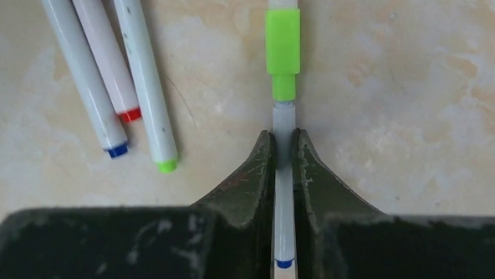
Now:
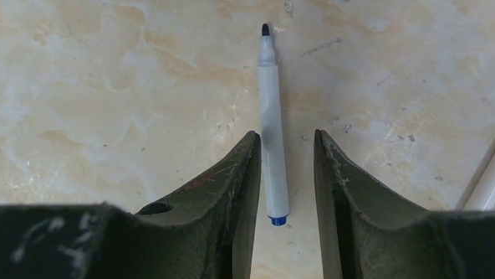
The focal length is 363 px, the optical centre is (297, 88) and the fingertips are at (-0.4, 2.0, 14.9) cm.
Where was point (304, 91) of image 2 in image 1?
out of view
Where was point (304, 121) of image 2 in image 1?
out of view
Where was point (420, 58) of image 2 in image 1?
out of view
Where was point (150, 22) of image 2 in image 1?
[481, 77]
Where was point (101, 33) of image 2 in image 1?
[426, 83]
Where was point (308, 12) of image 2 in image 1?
out of view
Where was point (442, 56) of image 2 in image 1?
out of view
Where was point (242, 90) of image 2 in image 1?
out of view
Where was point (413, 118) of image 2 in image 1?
out of view
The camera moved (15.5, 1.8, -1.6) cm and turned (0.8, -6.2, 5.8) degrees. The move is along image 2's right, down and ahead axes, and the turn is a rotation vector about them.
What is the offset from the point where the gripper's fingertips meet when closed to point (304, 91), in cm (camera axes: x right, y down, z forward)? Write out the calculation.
In image 1: out of view, so can't triangulate
Estimated depth ~ 15.7 cm
Right of the camera = (x - centre x) * depth / focal length = (304 - 297) * 15.7 / 363 = 0.3 cm
Down from the camera = (y - centre y) * depth / focal length = (91 - 88) * 15.7 / 363 = 0.1 cm
From the fingertips = (right, down, depth) - fingertips = (0.3, 0.1, 15.7) - (-0.4, 2.0, 14.9) = (0.7, -1.9, 0.8) cm
Would closing now pinch that exact spot? no
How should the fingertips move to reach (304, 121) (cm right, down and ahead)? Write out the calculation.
In image 1: out of view, so can't triangulate
Estimated depth ~ 15.9 cm
Right of the camera = (x - centre x) * depth / focal length = (304 - 297) * 15.9 / 363 = 0.3 cm
Down from the camera = (y - centre y) * depth / focal length = (121 - 88) * 15.9 / 363 = 1.4 cm
From the fingertips = (right, down, depth) - fingertips = (0.3, 1.4, 15.9) - (-0.4, 2.0, 14.9) = (0.7, -0.6, 1.0) cm
Would closing now pinch that exact spot? maybe
